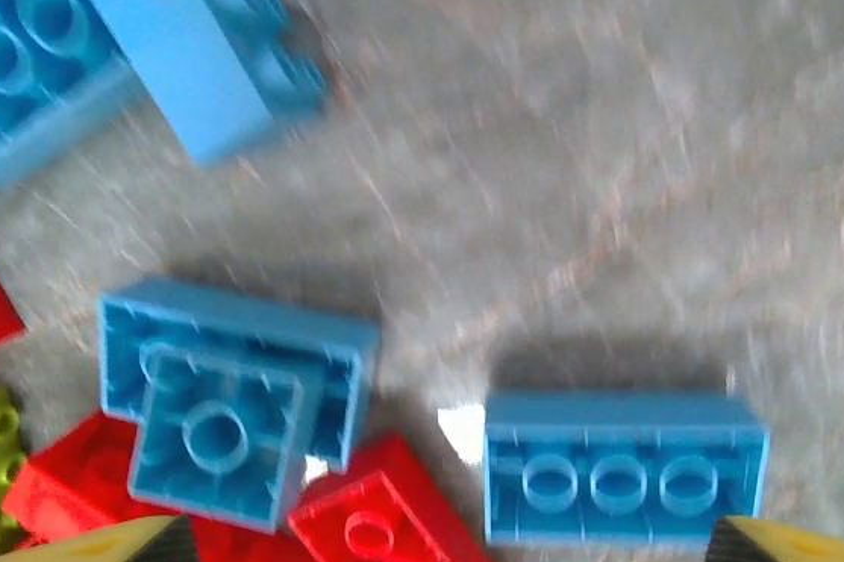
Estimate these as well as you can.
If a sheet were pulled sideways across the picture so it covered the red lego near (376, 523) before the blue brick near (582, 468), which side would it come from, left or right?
Left
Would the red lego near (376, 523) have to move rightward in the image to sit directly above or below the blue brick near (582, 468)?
Yes
